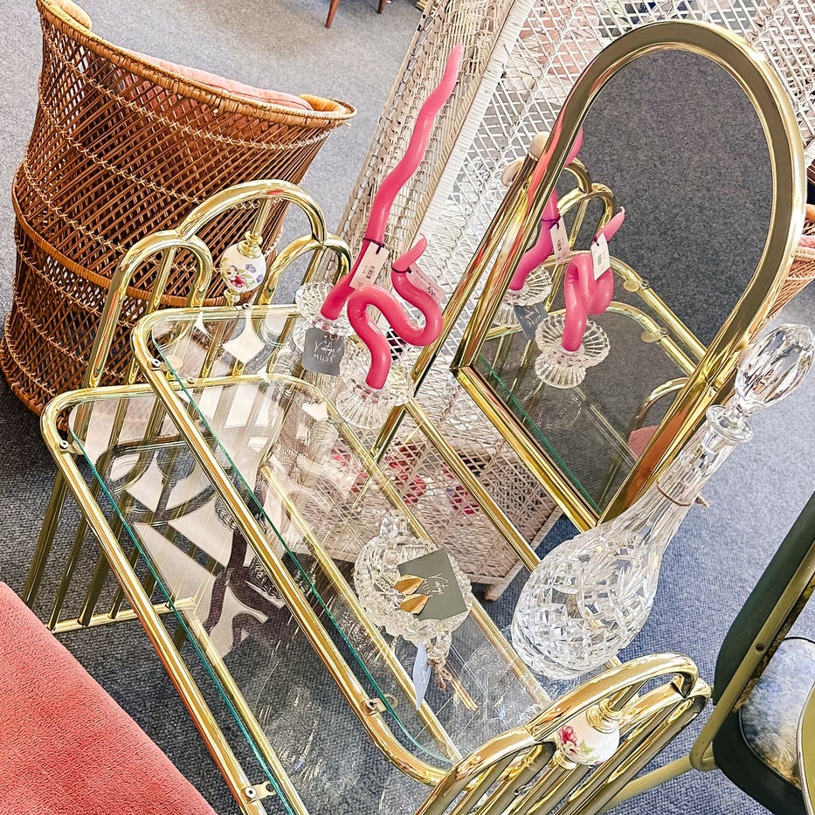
depth reading for the decanter stopper (m) = 1.19
the pink squiggle candle seen at (396,181)–the decanter stopper seen at (765,376) distance (m) = 0.38
larger camera distance the crystal decanter seen at (638,539) or point (22,417) = point (22,417)
